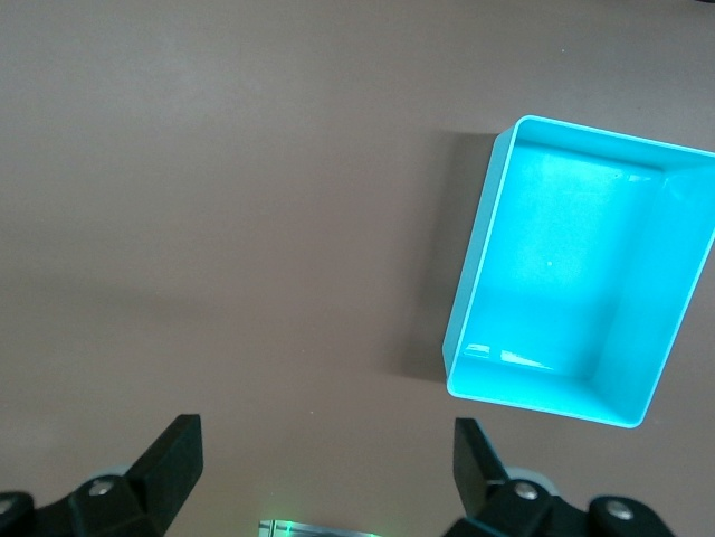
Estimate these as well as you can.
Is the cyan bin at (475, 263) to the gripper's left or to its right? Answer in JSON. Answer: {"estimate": "right"}
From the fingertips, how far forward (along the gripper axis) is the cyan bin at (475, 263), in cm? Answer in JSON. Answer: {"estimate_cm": 34.2}
